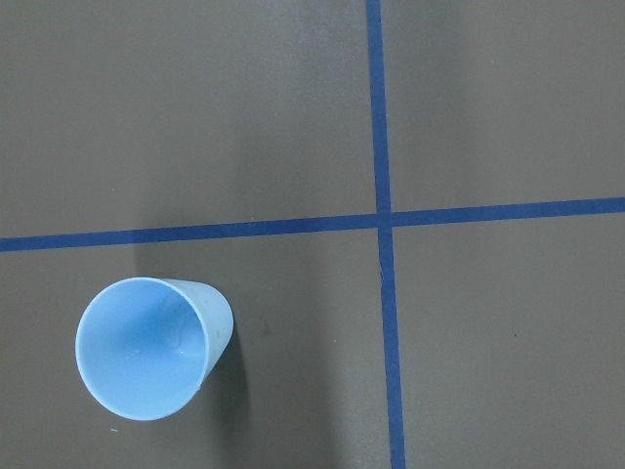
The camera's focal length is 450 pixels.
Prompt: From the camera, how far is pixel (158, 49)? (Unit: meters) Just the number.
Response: 0.327

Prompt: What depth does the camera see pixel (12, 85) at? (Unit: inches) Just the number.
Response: 13.4

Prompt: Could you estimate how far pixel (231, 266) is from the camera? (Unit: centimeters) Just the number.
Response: 32.5

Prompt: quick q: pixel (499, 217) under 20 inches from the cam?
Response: Yes

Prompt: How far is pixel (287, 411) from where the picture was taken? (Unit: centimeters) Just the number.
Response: 32.2

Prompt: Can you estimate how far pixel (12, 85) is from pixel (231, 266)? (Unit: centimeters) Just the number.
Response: 21.7

